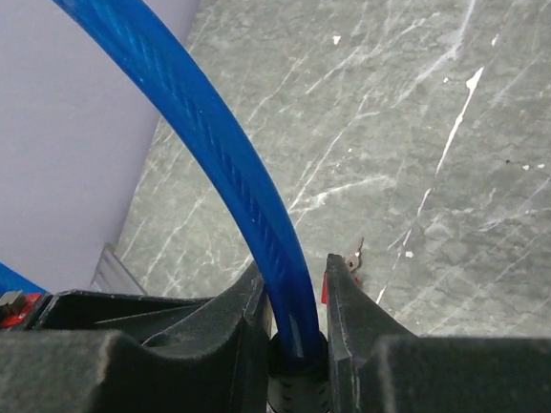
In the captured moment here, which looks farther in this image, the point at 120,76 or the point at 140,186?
the point at 140,186

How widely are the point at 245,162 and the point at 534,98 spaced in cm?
31.2

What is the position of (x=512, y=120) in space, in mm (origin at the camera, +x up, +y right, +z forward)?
(70, 194, 320)

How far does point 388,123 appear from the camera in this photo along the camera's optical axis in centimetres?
40.3

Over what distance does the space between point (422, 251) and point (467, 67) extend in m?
0.169

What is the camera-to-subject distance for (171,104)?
0.294 ft

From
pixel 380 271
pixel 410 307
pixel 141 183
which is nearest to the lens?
pixel 410 307

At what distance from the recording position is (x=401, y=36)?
40.7 centimetres

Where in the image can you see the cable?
(222, 164)

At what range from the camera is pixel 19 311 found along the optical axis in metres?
0.173

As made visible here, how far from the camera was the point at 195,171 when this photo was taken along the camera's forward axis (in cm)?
62.8

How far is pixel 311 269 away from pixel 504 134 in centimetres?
23.2

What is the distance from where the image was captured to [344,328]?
78 mm

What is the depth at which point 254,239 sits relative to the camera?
0.334 ft

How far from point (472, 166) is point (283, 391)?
0.292 metres

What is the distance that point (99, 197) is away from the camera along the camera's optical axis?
74.0cm

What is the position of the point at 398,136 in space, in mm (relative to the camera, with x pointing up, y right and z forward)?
(68, 120, 393)

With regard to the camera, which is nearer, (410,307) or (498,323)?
(498,323)
